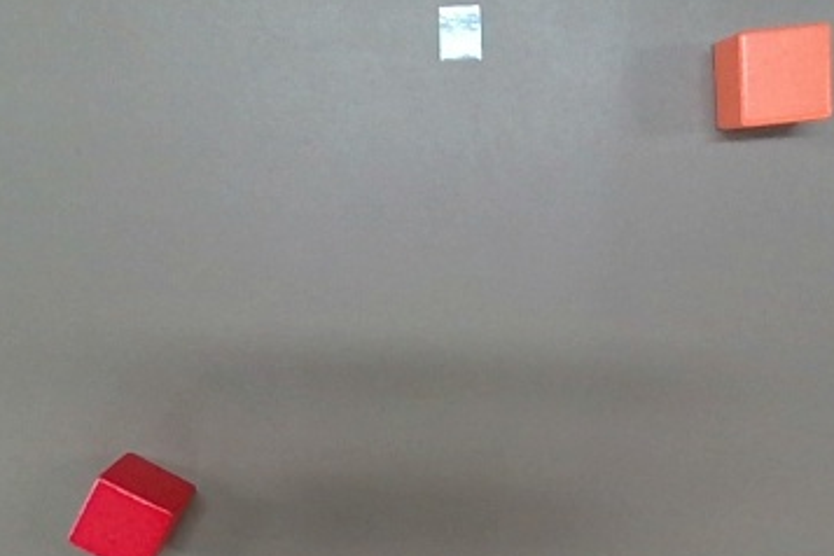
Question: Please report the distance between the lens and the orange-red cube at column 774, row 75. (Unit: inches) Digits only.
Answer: 18.9

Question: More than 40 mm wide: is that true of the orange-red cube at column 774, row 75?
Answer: yes

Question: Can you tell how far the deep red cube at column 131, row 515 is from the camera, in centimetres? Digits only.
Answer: 53.8

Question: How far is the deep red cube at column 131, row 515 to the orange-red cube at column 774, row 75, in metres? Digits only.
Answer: 0.440

